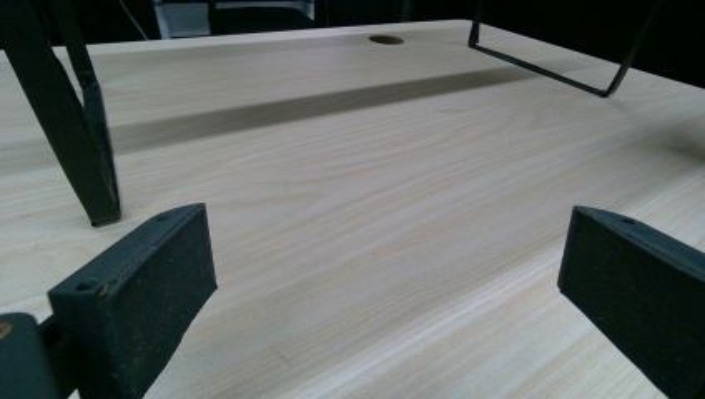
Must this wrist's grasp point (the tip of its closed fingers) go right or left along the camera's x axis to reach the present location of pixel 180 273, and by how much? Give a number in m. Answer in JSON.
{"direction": "left", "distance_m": 0.044}

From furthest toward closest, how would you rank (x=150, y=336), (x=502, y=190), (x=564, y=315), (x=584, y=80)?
(x=584, y=80) → (x=502, y=190) → (x=564, y=315) → (x=150, y=336)

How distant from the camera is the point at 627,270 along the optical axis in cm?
7.5

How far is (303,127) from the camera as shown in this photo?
0.278 m

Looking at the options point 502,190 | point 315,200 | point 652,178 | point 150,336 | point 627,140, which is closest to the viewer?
point 150,336

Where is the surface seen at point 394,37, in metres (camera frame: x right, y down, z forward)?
(0.062, -0.235, 0.520)

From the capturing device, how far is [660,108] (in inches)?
14.34

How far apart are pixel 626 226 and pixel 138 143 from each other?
0.871 feet

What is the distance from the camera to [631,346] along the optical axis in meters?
0.074

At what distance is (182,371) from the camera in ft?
0.411

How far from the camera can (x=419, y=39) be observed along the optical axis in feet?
1.719

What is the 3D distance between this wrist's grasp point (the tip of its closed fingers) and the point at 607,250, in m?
0.058

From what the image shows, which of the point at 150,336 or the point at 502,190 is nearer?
the point at 150,336

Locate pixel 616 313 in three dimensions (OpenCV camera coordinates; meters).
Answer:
(0.057, 0.025, 0.078)

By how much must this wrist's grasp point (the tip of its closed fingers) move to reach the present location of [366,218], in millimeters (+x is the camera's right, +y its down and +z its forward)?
(-2, 3, 84)

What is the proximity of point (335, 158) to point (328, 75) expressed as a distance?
0.540 ft

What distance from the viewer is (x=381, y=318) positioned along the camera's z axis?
0.148 m

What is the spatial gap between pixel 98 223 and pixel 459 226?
185 millimetres

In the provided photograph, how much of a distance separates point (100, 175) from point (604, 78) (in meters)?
0.517

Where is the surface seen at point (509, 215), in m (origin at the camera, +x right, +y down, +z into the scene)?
(0.091, 0.009, 0.208)

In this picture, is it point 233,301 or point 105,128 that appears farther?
point 105,128

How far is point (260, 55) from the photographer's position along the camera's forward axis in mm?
411

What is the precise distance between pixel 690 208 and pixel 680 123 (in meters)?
0.165

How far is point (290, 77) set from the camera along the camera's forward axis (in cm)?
36.0

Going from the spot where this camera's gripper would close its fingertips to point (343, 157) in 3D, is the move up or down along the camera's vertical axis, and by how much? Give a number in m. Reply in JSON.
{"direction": "up", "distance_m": 0.036}

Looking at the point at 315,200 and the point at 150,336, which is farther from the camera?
the point at 315,200
